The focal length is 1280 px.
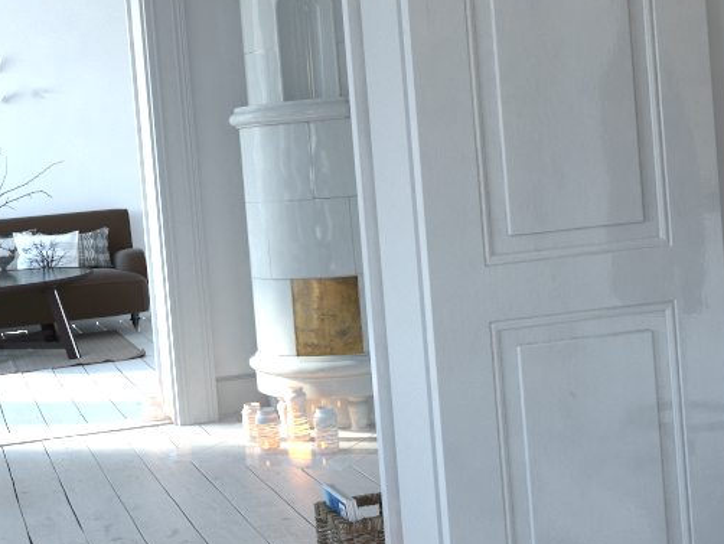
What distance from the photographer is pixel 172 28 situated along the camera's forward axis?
541 cm

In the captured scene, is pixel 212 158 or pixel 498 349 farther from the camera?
pixel 212 158

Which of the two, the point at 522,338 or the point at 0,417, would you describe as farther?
the point at 0,417

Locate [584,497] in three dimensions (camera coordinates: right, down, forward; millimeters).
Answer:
(452, 458, 2710)

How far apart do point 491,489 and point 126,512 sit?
1921mm

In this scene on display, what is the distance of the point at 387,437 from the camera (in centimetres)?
294

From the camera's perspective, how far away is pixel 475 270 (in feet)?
8.52

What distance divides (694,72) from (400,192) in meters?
0.66

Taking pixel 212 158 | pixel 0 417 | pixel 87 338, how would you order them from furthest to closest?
pixel 87 338, pixel 0 417, pixel 212 158

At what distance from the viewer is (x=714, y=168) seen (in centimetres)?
276

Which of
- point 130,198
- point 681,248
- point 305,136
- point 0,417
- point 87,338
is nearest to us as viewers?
point 681,248

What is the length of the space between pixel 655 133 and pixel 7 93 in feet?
23.5

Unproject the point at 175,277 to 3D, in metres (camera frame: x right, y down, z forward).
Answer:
(-0.81, 0.03, 5.49)

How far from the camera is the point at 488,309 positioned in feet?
8.57

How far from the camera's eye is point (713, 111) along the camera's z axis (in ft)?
9.03

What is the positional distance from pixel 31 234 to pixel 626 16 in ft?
22.0

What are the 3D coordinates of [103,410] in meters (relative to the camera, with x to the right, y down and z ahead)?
(-1.22, 0.66, 6.01)

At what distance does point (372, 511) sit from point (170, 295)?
5.83 feet

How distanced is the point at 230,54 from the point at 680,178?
10.4 ft

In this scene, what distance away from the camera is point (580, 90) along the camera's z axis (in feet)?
8.69

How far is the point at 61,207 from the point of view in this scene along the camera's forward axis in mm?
9244

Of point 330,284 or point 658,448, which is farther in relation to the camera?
point 330,284

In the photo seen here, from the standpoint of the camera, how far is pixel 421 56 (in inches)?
99.6
